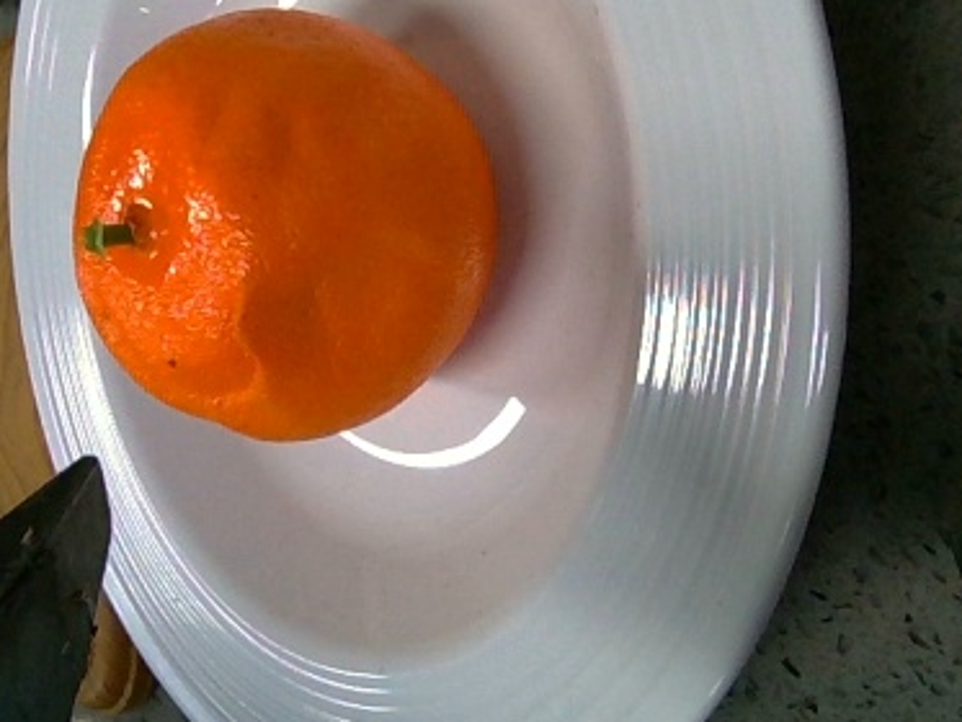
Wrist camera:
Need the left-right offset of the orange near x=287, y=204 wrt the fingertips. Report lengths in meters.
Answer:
0.028 left
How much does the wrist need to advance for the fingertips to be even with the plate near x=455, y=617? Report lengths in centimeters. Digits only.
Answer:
4.4
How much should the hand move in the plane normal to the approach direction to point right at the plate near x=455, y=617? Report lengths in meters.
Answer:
0.003 left, 0.070 down
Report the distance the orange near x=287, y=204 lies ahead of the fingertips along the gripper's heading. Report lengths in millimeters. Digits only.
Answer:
57
